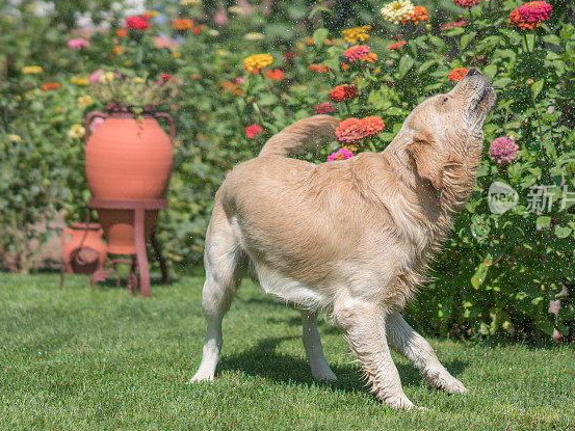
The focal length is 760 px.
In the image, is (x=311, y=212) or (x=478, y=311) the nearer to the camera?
(x=311, y=212)

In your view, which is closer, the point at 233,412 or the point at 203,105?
the point at 233,412

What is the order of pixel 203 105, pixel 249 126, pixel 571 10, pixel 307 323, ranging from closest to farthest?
pixel 307 323
pixel 571 10
pixel 249 126
pixel 203 105

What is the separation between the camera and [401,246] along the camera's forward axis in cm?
332

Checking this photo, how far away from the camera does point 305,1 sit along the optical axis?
25.6 ft

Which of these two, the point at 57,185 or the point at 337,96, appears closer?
the point at 337,96

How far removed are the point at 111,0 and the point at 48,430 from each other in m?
8.31

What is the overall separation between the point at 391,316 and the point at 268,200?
0.80m

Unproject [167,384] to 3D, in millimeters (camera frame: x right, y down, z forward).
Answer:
(-580, 822, 3732)

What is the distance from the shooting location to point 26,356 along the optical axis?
14.2ft

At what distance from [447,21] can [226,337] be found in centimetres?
246

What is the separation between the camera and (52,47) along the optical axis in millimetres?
11179

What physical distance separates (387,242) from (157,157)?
137 inches

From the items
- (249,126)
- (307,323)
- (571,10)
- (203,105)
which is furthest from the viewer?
(203,105)

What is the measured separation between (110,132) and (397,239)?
3.69m

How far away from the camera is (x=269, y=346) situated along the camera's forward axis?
15.7 ft

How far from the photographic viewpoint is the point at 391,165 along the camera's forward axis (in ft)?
11.1

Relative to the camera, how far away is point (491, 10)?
15.2 ft

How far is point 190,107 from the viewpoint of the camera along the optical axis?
754cm

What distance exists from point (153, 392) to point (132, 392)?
10 centimetres

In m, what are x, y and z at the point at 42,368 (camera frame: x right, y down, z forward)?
(-1.29, 0.80, 4.05)

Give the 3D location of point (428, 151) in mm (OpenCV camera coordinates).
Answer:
(596, -272, 3194)

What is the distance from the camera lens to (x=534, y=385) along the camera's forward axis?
370 cm
